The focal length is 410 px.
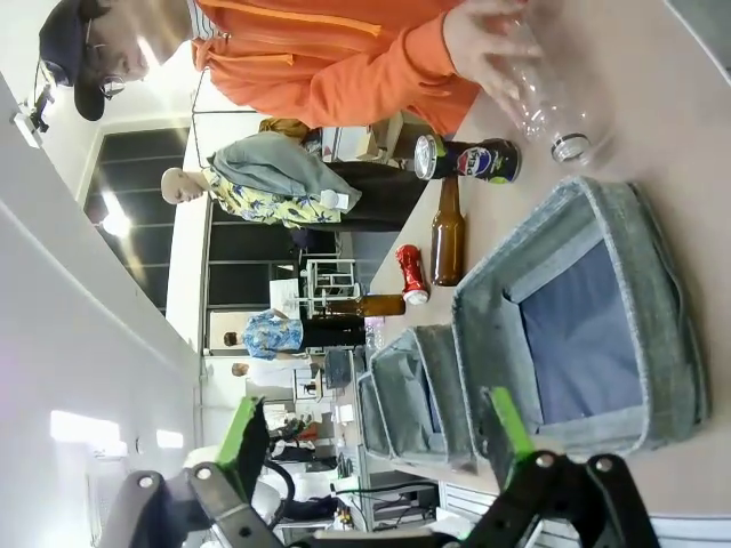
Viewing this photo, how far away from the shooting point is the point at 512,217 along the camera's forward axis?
0.524 metres

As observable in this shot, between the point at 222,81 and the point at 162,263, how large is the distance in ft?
16.319

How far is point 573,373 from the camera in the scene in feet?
1.311

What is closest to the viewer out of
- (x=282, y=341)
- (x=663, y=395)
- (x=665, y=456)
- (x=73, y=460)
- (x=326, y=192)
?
(x=663, y=395)

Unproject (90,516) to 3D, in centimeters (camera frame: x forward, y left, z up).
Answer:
(210.4, 195.3, -164.4)

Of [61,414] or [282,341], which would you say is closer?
[61,414]

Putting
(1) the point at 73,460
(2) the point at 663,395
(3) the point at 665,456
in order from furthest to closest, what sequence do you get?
(1) the point at 73,460, (3) the point at 665,456, (2) the point at 663,395

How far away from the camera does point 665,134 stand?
0.875 ft

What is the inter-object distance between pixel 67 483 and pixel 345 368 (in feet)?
6.976

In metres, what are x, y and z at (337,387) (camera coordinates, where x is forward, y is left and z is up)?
(2.543, 0.188, -0.656)

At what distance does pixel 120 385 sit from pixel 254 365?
193.2cm

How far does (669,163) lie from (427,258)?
59.6 cm

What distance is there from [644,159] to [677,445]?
25.1cm

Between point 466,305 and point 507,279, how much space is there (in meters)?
0.064

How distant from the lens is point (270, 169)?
1581mm

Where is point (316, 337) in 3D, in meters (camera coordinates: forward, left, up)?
(4.815, 0.594, -0.632)

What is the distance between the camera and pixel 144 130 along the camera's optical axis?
4.779 meters

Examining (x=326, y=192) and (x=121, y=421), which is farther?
(x=121, y=421)

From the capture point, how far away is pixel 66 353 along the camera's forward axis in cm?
240.5

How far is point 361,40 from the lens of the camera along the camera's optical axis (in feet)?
1.679

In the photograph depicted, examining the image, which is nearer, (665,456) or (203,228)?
(665,456)

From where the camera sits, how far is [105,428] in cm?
273.1

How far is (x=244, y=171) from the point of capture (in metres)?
1.581
